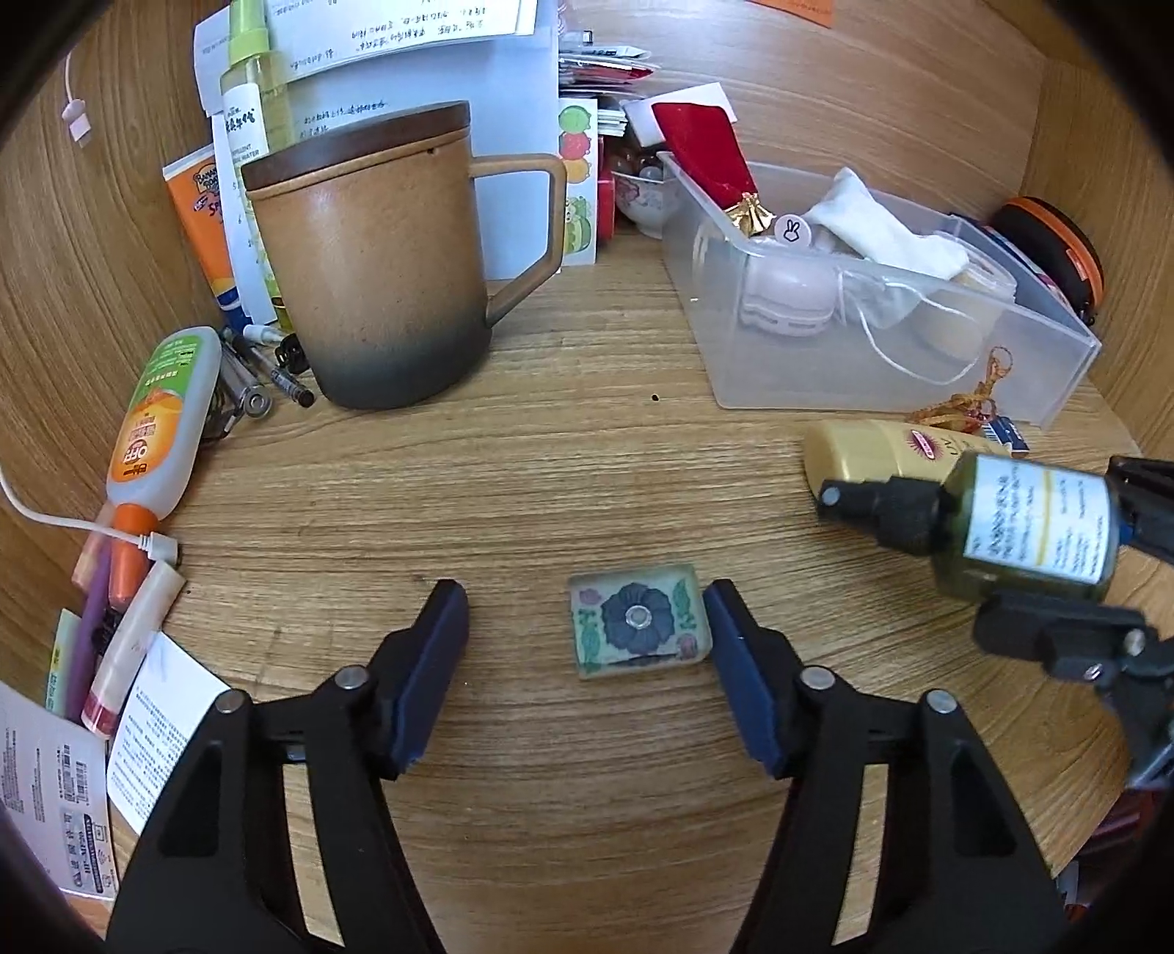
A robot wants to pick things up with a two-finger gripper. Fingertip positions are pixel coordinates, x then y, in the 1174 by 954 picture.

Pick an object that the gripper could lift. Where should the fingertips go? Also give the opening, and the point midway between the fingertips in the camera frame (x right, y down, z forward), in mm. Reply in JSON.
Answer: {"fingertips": [[632, 549], [655, 713]], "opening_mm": 49, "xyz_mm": [15, 40, 116]}

